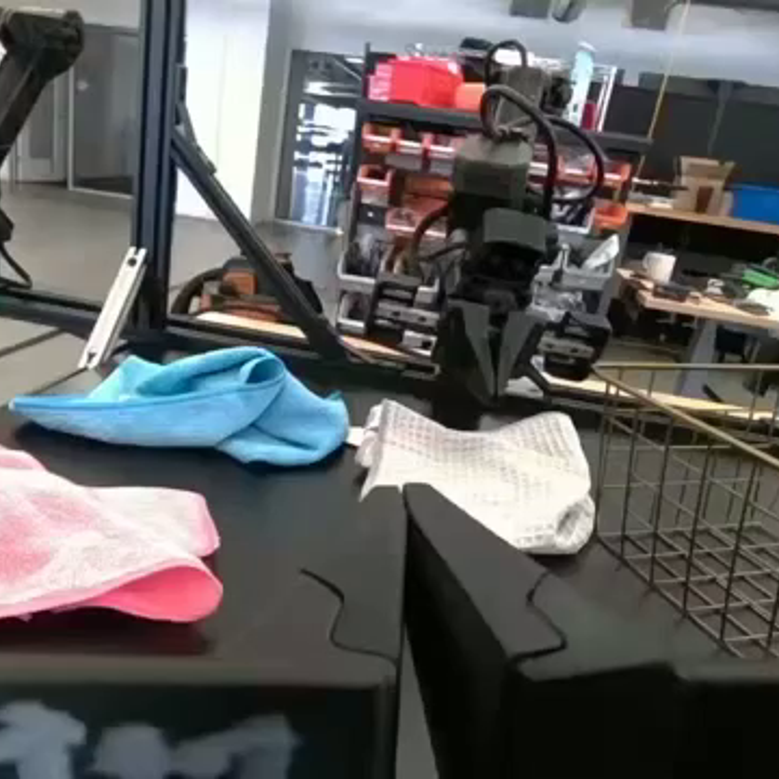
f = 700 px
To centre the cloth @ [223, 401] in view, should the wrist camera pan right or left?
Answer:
left
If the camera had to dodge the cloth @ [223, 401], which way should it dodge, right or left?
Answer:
right
